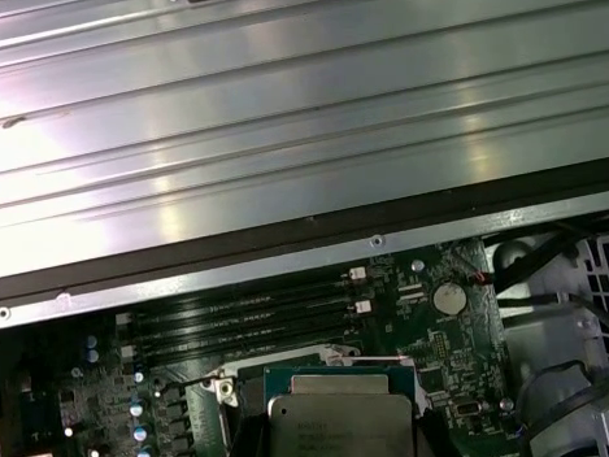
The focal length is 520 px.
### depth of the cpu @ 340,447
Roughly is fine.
15cm

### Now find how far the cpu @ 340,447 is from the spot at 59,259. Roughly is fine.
29cm

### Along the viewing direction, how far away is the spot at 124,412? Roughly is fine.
33cm

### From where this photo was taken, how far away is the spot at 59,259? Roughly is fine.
37cm

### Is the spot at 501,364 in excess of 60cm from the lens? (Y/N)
N

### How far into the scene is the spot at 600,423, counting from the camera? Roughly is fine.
24cm

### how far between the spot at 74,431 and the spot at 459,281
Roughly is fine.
26cm

